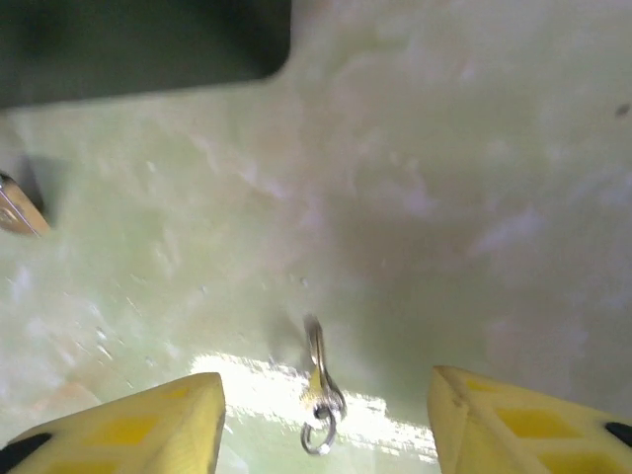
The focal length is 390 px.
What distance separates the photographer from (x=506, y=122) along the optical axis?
0.120 metres

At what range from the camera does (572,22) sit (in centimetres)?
11.5

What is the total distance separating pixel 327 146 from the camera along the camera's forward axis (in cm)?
13.7

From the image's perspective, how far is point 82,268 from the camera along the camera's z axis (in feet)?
0.555

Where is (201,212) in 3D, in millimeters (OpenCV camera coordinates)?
(-46, -10, 152)

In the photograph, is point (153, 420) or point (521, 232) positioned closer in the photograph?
point (153, 420)

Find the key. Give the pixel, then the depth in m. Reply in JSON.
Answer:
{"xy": [318, 390], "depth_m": 0.135}

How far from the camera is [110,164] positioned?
0.166m

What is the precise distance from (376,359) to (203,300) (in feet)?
0.228

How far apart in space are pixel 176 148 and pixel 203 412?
112 millimetres

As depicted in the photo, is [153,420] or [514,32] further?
[514,32]

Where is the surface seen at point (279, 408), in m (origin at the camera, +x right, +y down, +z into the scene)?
(-0.014, 0.062, 0.139)

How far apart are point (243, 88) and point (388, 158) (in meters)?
0.063

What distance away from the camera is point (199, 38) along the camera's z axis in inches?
4.48

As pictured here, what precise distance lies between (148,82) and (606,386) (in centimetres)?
18.5

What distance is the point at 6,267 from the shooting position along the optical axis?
18.3cm

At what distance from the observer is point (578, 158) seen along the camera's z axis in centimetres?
11.4
